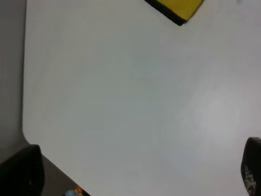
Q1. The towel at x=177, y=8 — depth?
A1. roughly 334 mm

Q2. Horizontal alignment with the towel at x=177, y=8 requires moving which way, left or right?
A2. right

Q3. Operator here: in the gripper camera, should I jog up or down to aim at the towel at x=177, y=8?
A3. up

